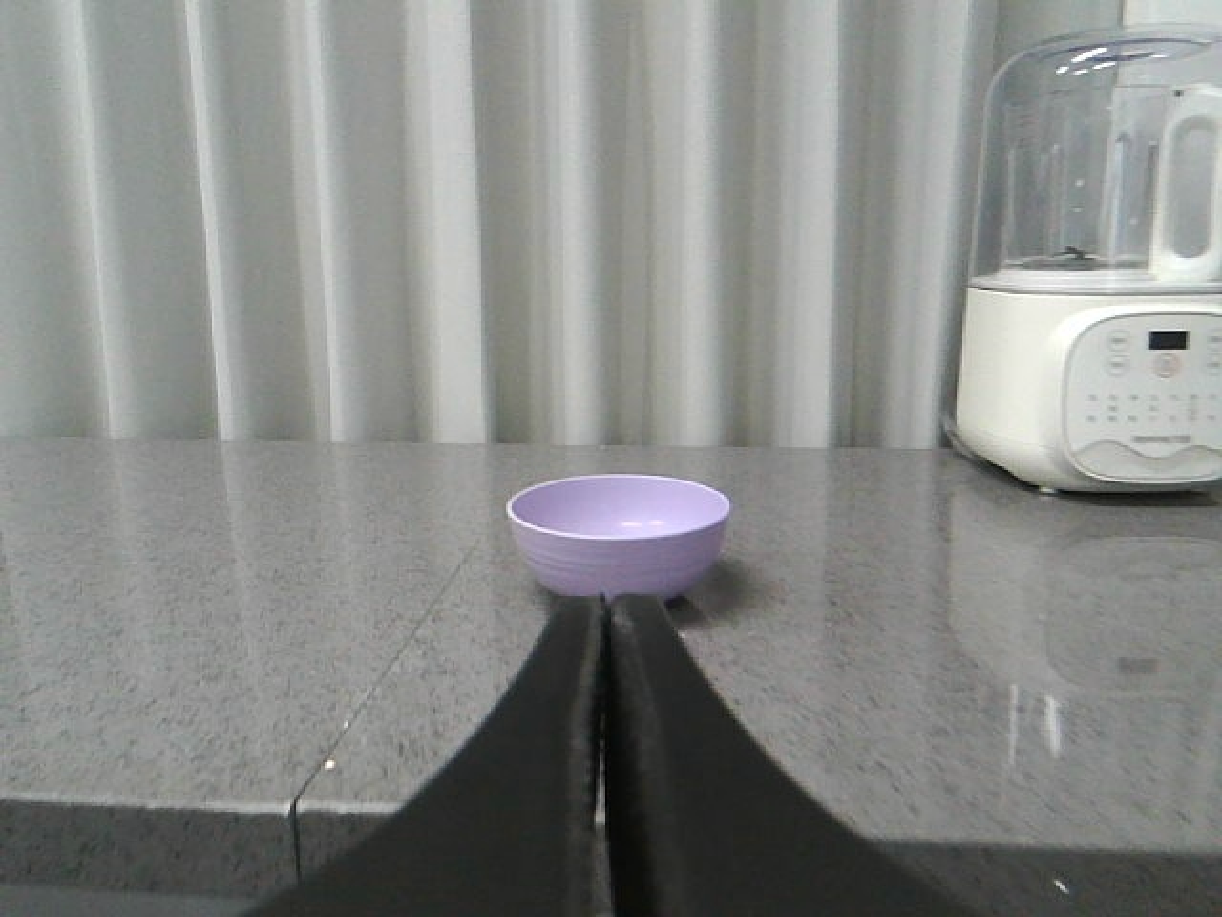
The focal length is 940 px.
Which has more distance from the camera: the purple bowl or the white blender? white blender
